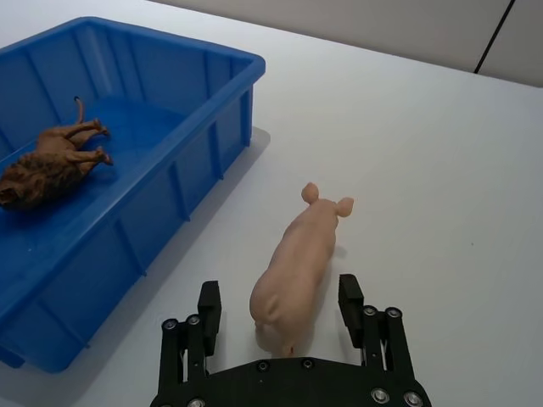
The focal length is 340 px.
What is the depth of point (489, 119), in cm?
33.9
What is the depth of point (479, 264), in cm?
22.1
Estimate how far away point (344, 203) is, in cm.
20.4
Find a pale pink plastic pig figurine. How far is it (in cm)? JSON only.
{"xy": [298, 264], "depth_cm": 15.6}
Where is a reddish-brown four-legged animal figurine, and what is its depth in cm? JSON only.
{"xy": [51, 162], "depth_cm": 21.6}
